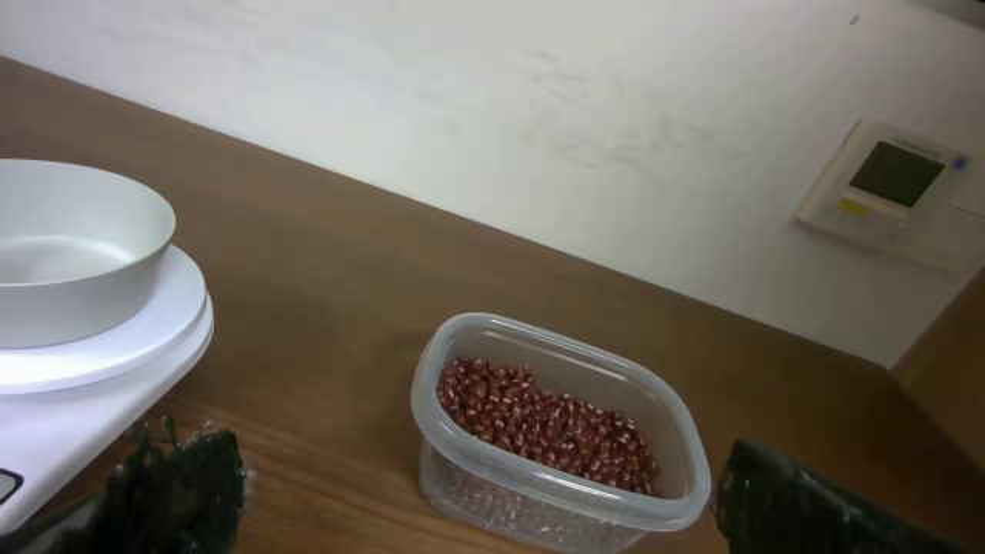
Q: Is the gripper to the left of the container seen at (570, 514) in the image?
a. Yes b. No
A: a
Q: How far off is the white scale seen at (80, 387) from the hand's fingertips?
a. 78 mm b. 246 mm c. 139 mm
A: b
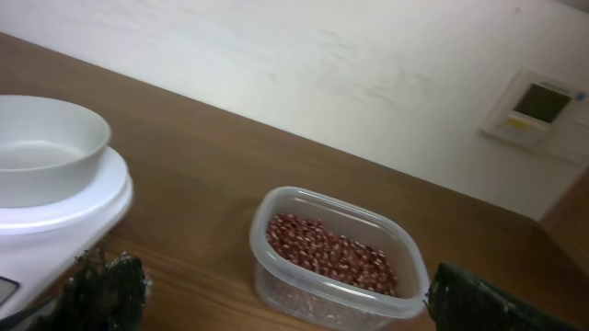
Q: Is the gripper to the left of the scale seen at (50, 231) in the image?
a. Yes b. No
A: b
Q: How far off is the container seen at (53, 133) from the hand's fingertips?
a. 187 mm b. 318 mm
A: b
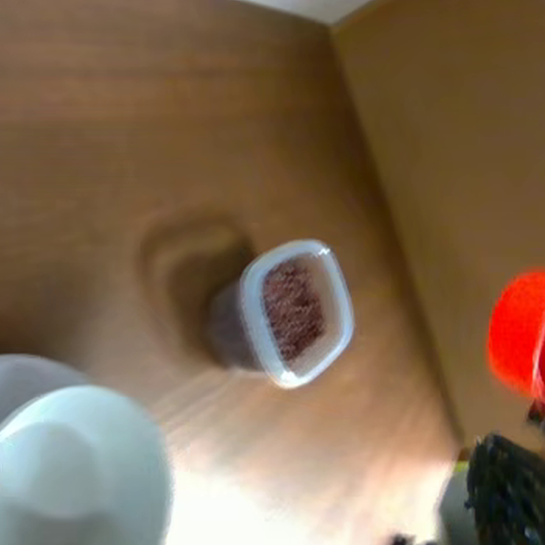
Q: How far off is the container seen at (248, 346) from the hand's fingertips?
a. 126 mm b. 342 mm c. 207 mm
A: b
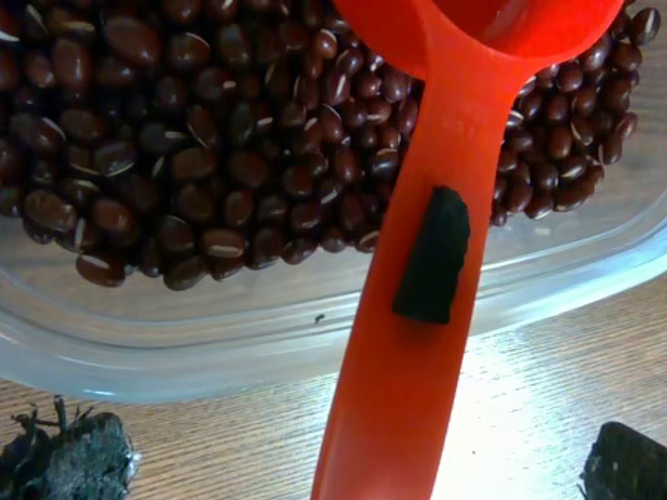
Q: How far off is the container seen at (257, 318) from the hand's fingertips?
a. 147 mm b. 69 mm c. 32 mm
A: b
